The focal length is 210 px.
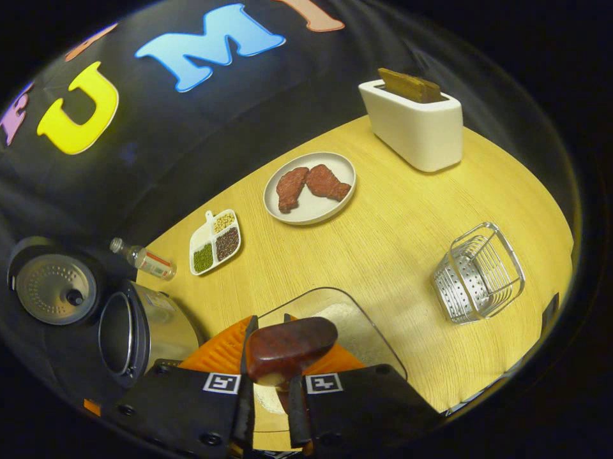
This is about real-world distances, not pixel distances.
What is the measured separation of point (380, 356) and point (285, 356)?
224mm

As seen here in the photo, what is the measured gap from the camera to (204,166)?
53.1 centimetres

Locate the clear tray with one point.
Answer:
[366,331]

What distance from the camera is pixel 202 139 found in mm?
473

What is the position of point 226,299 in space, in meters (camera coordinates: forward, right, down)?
(0.355, -0.152, 0.157)

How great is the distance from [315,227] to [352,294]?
152 mm

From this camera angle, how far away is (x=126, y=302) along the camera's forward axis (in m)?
0.219

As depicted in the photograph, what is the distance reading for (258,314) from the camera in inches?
12.31

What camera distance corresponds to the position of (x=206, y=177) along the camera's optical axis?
1.833 ft

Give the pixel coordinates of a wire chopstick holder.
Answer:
(477, 274)

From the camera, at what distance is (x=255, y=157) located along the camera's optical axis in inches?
22.79

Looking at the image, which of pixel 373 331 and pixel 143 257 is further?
pixel 143 257

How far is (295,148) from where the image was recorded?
1.831 feet

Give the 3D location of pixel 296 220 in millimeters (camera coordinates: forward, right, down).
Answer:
(362, -17, -17)

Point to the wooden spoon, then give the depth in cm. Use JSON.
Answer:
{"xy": [288, 347], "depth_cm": 6.1}

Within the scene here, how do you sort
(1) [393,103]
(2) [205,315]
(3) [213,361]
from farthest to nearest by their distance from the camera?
(2) [205,315] → (1) [393,103] → (3) [213,361]

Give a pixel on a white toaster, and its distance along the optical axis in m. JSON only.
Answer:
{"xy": [414, 124], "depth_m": 0.252}

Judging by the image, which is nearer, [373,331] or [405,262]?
[373,331]

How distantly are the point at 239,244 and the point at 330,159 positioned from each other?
11.38 inches

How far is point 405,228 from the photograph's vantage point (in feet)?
0.985

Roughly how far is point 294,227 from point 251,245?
0.102 m
